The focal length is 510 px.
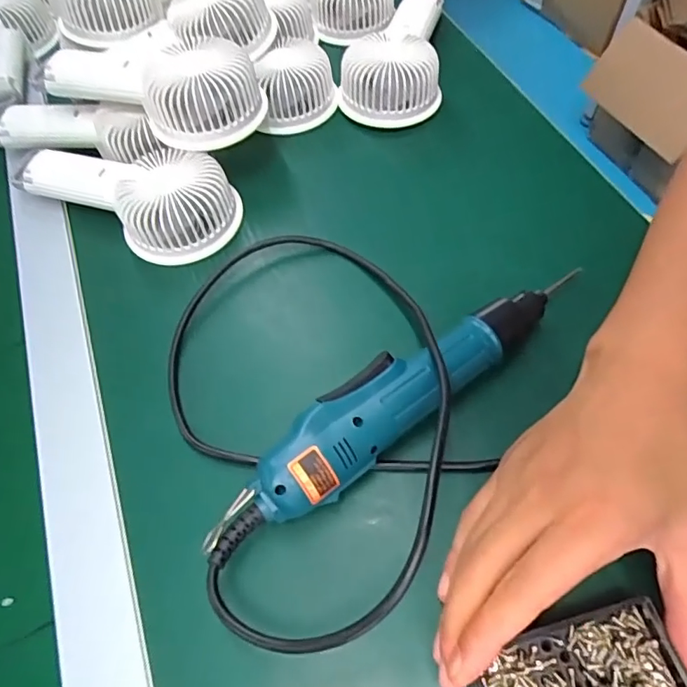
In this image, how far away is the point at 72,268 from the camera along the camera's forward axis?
0.380m

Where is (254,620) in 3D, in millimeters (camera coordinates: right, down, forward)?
(-45, 142, 263)

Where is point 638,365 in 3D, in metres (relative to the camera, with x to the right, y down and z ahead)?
(0.145, 0.011, 0.253)

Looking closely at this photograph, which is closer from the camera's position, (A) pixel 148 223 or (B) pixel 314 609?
(B) pixel 314 609

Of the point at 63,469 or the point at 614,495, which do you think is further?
the point at 63,469

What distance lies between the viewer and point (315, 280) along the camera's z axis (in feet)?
1.231

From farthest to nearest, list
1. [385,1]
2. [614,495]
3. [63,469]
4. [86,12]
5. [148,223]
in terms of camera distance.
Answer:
1. [385,1]
2. [86,12]
3. [148,223]
4. [63,469]
5. [614,495]

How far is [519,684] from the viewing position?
22.8 cm

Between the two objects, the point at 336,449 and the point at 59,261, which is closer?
the point at 336,449

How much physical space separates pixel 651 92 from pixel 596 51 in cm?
52.1

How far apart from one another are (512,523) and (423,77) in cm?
34.6

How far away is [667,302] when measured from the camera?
10.92 inches

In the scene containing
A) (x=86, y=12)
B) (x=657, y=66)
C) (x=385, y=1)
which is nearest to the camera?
(x=86, y=12)

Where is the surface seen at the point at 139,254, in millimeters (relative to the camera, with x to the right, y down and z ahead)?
(-151, -66, 381)

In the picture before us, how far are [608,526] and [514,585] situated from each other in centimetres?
4.6

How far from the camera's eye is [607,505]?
0.217 metres

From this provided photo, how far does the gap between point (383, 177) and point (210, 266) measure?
17.5 centimetres

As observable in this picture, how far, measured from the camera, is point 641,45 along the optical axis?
117.7cm

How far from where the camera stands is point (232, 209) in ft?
1.266

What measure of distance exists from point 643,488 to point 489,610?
8.4cm

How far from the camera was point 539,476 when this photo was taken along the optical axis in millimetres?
239

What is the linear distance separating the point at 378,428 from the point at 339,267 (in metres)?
0.143

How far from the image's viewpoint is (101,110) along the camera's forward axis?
16.11 inches
